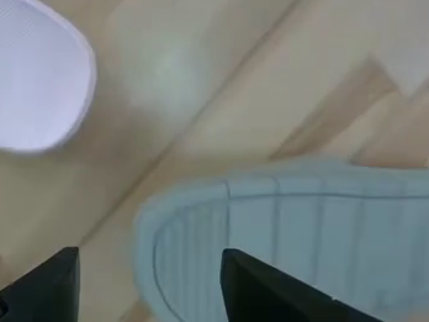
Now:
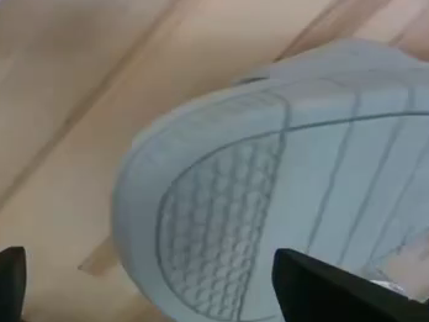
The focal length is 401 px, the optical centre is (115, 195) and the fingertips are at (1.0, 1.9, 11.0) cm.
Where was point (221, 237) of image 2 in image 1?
[197, 269]
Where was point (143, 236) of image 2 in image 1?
[145, 263]
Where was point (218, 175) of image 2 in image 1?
[189, 227]
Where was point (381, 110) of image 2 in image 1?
[299, 190]
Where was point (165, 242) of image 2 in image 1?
[159, 268]
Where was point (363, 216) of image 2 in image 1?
[314, 270]
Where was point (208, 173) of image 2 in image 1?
[182, 225]
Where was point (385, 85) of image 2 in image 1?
[301, 177]
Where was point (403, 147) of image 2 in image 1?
[333, 219]
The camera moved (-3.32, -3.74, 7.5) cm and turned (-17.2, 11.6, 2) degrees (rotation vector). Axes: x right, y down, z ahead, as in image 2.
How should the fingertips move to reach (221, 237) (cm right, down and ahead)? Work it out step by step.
In image 1: (197, 269)
Lens distortion: small
Corrected for the turn = (197, 269) rotated by (17.2, -11.6, -2) degrees = (114, 146)
Parallax in x = 114 − 221 = -107 px
Pixels from centre = 114 − 115 = -1 px
Depth = (focal length × move right − pixels from centre × move ahead) / parallax = (401 × (-3.32) − (-1) × 7.5) / (-107) = (-1331.32 − (-7.5)) / (-107) = -1323.82 / (-107) = 12.4 cm
Right of the camera = (x − centre x) × depth / focal length = (221 − 115) × 12.4 / 401 = 3.3 cm
Down from the camera = (y − centre y) × depth / focal length = (237 − 195) × 12.4 / 401 = 1.3 cm
Offset = (right, down, depth) − fingertips = (3.3, 1.3, 12.4) − (1.0, 1.9, 11.0) = (2.3, -0.6, 1.4) cm
If I closed now, would that point be between the fingertips? maybe
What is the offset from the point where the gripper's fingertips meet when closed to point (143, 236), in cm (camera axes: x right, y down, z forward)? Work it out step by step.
In image 1: (145, 263)
Lens distortion: small
Corrected for the turn = (145, 263) rotated by (17.2, -11.6, -2) degrees = (63, 142)
Parallax in y = 142 − 236 = -94 px
Pixels from centre = 142 − 195 = -53 px
Depth = (focal length × move down − pixels from centre × move ahead) / parallax = (401 × (-3.74) − (-53) × 7.5) / (-94) = (-1499.74 − (-397.5)) / (-94) = -1102.24 / (-94) = 11.7 cm
Right of the camera = (x − centre x) × depth / focal length = (143 − 115) × 11.7 / 401 = 0.8 cm
Down from the camera = (y − centre y) × depth / focal length = (236 − 195) × 11.7 / 401 = 1.2 cm
Offset = (right, down, depth) − fingertips = (0.8, 1.2, 11.7) − (1.0, 1.9, 11.0) = (-0.2, -0.7, 0.7) cm
If I closed now, would that point be between the fingertips? maybe
